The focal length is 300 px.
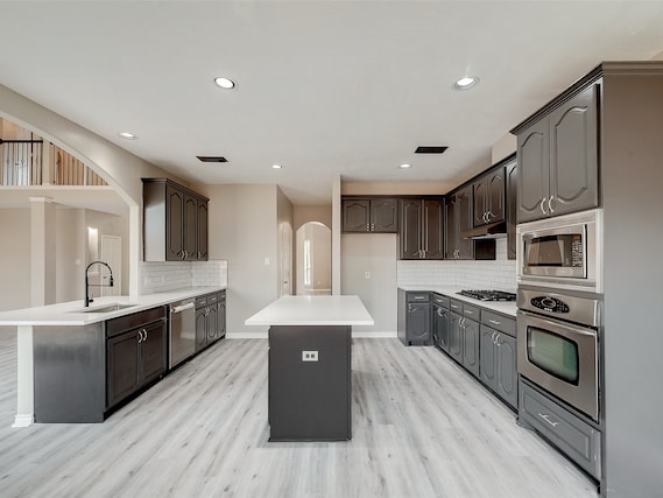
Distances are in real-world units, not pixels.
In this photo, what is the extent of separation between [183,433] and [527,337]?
2773mm

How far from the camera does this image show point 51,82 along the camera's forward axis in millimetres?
2267

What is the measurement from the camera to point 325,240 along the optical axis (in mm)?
10926

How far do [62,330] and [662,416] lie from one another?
13.8 feet

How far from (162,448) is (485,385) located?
298 centimetres

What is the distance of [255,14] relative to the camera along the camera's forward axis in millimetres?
1621

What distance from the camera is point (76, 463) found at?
2094mm

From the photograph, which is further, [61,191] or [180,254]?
[61,191]

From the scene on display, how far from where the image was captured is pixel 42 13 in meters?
1.63

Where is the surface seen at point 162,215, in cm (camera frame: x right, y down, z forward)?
(-221, -44, 403)

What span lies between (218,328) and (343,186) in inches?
126

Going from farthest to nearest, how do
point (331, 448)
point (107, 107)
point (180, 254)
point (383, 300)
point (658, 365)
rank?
point (383, 300), point (180, 254), point (107, 107), point (331, 448), point (658, 365)

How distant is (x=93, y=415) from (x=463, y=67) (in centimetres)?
396

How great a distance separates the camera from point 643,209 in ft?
5.40

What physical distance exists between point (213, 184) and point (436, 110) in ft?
13.2

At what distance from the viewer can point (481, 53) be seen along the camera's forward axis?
190 cm

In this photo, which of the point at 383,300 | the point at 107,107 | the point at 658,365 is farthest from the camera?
the point at 383,300

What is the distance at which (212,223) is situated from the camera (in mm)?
5355

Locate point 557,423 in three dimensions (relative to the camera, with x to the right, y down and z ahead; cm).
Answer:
(151, 116, 201)

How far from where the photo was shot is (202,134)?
3.23 m

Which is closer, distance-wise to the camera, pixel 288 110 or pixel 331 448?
pixel 331 448

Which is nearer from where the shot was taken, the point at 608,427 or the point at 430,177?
the point at 608,427

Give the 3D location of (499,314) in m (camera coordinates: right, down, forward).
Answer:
(1.55, 0.60, 2.79)
